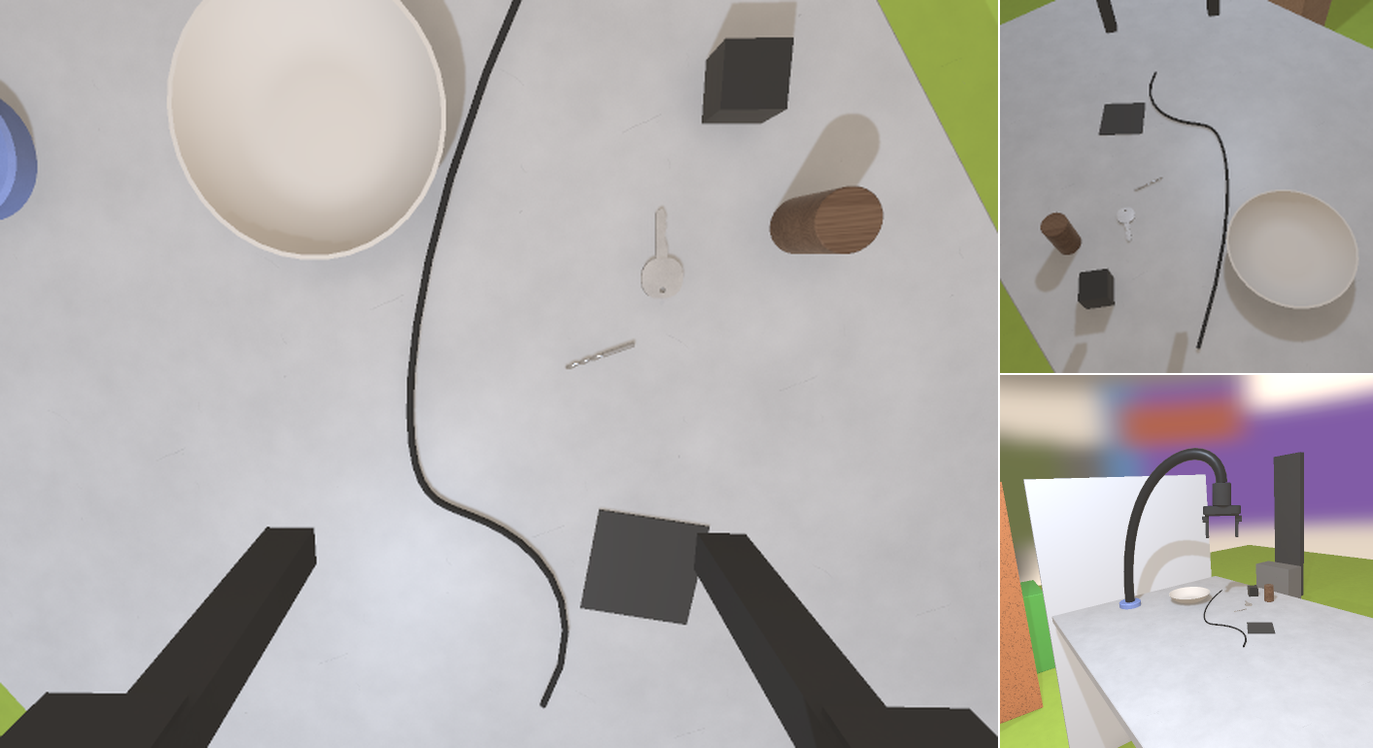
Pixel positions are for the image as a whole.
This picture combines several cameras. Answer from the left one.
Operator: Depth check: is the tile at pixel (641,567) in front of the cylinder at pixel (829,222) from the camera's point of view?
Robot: No
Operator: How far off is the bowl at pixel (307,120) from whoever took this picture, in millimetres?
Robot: Around 389 mm
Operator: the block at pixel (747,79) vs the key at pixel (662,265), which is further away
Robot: The key
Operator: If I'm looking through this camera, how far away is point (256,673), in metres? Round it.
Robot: Around 0.48 m
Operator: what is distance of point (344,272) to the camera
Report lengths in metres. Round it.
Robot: Around 0.41 m
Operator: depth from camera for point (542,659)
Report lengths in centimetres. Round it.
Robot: Around 47 cm
